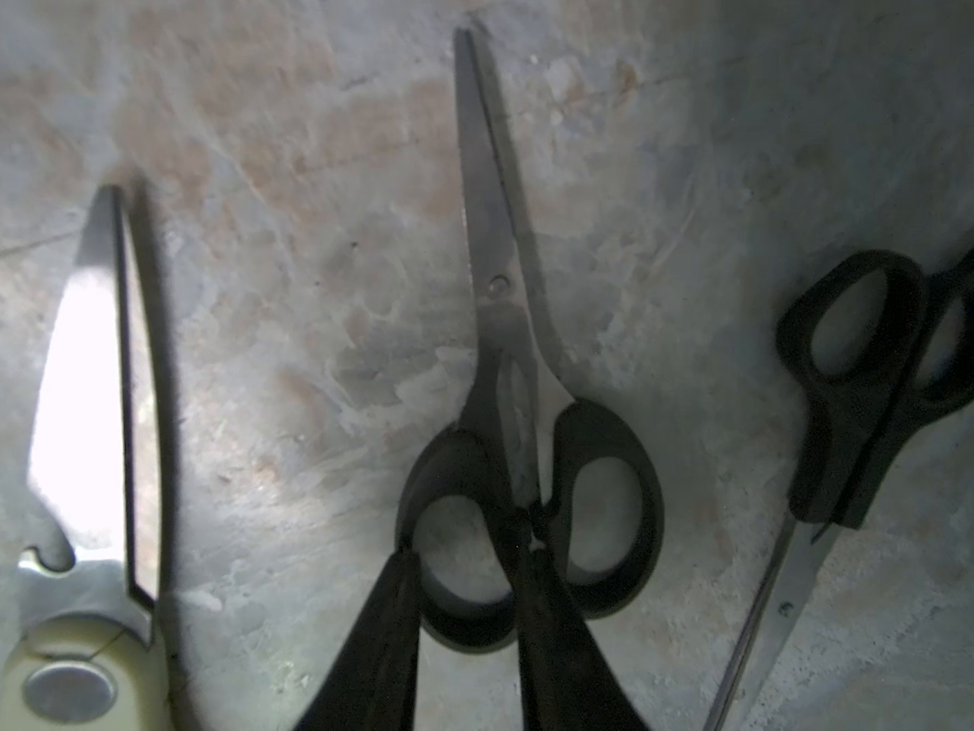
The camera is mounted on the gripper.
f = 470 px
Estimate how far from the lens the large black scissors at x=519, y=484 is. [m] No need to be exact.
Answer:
About 0.10 metres
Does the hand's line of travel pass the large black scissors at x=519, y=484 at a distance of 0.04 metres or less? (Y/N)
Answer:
Y
